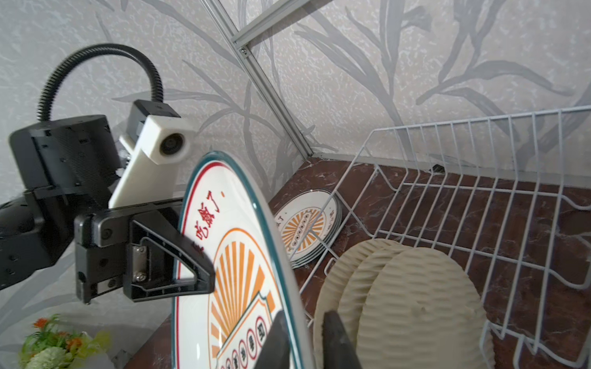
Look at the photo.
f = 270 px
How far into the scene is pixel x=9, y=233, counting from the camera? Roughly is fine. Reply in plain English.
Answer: The camera sees pixel x=9, y=233 at a depth of 24 cm.
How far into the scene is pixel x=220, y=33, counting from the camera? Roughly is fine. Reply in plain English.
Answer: The camera sees pixel x=220, y=33 at a depth of 74 cm.
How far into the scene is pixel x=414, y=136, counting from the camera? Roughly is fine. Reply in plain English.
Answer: The camera sees pixel x=414, y=136 at a depth of 56 cm.
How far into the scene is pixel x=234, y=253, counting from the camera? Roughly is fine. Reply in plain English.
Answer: The camera sees pixel x=234, y=253 at a depth of 17 cm.
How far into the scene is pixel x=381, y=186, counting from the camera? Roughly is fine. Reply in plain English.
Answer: The camera sees pixel x=381, y=186 at a depth of 59 cm.
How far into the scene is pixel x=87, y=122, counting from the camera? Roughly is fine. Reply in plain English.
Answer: The camera sees pixel x=87, y=122 at a depth of 24 cm.
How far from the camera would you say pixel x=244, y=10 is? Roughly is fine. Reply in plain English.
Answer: The image puts pixel x=244, y=10 at a depth of 66 cm.
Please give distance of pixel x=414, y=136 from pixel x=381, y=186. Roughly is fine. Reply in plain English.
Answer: Pixel x=414, y=136 and pixel x=381, y=186 sit about 12 cm from each other.
